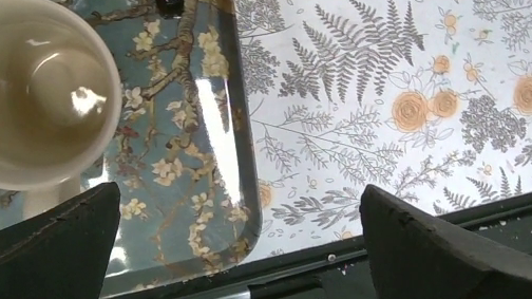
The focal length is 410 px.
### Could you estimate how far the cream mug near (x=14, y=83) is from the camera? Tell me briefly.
The depth of the cream mug near (x=14, y=83) is 28.8 centimetres.

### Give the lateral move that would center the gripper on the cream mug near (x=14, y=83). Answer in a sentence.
Relative to the jaws, the side-to-side position of the cream mug near (x=14, y=83) is 16.0 centimetres to the left.

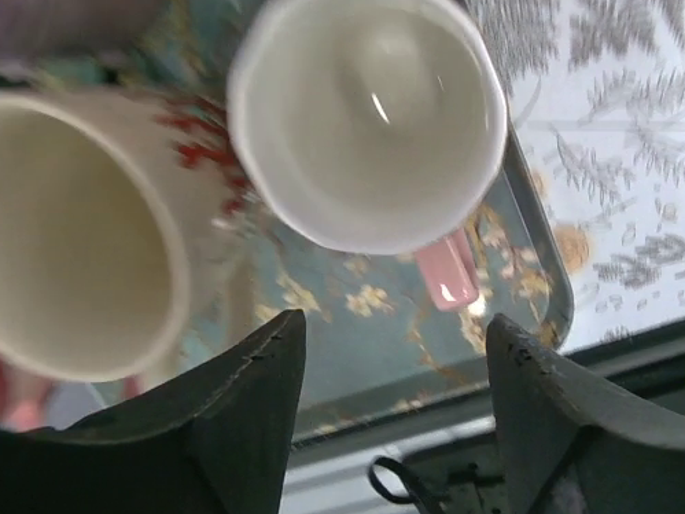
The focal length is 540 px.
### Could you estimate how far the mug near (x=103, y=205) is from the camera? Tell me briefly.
The depth of the mug near (x=103, y=205) is 20.5 centimetres.

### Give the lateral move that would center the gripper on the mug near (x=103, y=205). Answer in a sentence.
Relative to the jaws, the side-to-side position of the mug near (x=103, y=205) is 11.3 centimetres to the left.

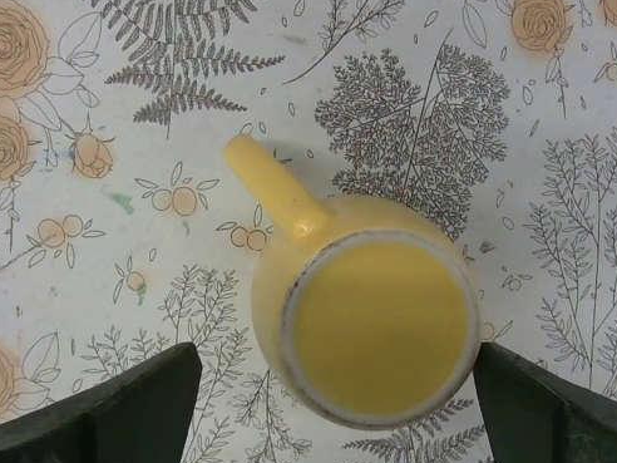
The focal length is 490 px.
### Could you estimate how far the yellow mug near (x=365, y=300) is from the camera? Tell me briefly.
The depth of the yellow mug near (x=365, y=300) is 13.1 centimetres.

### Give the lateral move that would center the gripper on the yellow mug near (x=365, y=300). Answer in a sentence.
Relative to the jaws, the side-to-side position of the yellow mug near (x=365, y=300) is 0.9 centimetres to the right.

